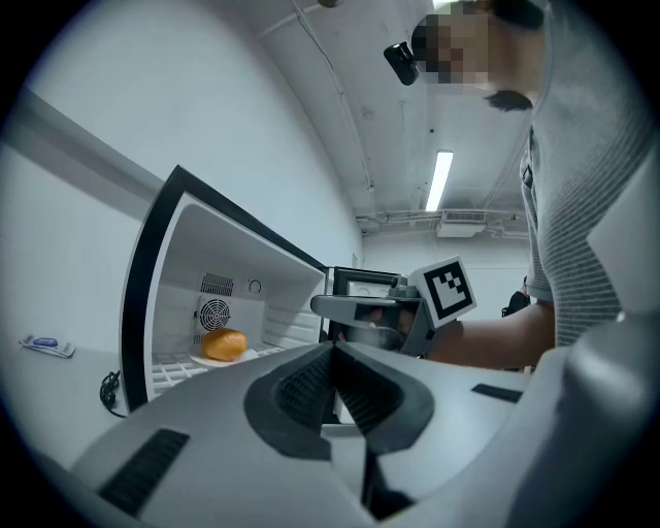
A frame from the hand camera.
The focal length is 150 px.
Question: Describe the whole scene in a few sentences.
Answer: A gripper with dark ridged fingers is in the foreground, facing an open, small fridge-like box with a round, orange-brown item on a plate inside. A person in a grey ribbed top stands on the right with an arm reaching toward the box, near a second gripper-like device with a black-and-white square marker. The room has white walls and a ceiling with a strip light.

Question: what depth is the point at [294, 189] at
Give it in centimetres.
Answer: 147 cm.

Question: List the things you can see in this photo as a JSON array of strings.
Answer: ["gripper with dark ridged fingers", "open fridge-like box", "round orange-brown item", "white plate", "wire rack", "person in a grey top", "black-and-white square marker", "ceiling strip light", "black cable", "small white and blue item"]

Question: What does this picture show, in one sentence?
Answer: It shows a wide-angle view from a gripper of an open, small fridge-like box holding a rounded orange-brown item, with a person standing to the right.

